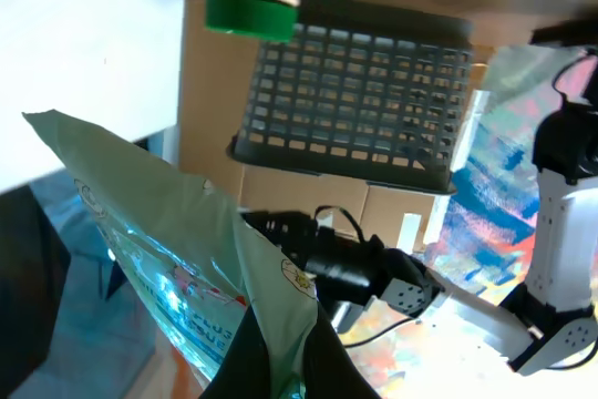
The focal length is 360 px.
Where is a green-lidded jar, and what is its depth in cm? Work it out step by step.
Pixel: (257, 18)
Edges: (206, 21), (295, 21)
Span in the image = 295 − 206 = 89 px
Real span ≈ 6.1 cm
Depth = focal length × real span ÷ span in the image = 360 × 6.1 ÷ 89 = 24.7 cm
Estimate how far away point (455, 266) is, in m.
1.12
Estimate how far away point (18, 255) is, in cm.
67.3
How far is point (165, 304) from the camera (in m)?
0.11
